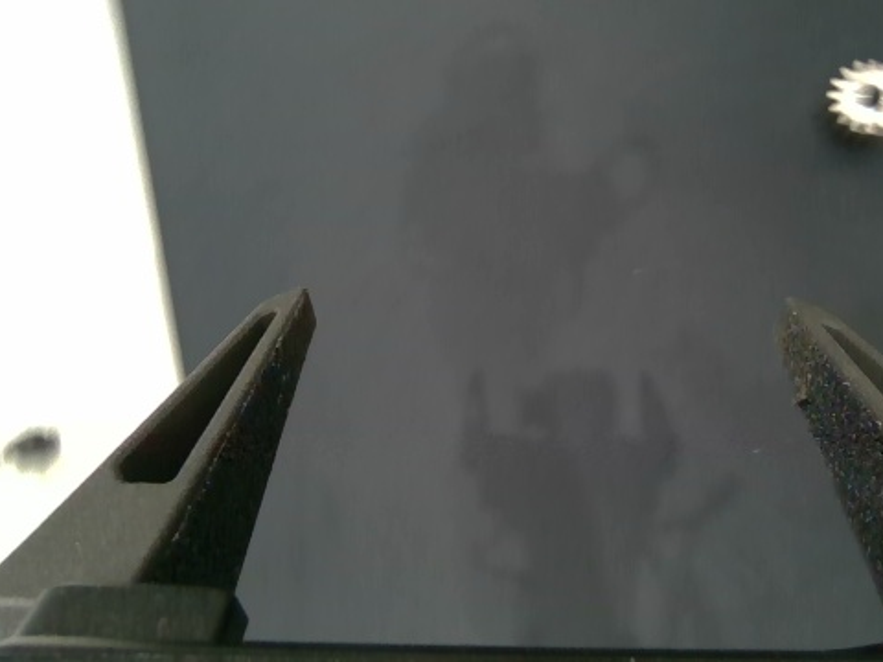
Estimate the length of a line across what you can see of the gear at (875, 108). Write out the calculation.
Physical size ≈ 4.3 cm
Edge pixels: (875, 61), (875, 135)
Apparent size = 135 - 61 = 74 px
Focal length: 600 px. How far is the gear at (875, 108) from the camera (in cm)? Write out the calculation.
Depth = focal length × physical size / apparent size = 600 × 4.3 / 74 = 34.9 cm
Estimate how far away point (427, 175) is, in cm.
39.9
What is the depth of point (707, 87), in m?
0.380
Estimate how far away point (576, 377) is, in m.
0.383
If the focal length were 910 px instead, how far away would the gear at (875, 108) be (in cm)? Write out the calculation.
Depth = focal length × physical size / apparent size = 910 × 4.3 / 74 = 52.9 cm
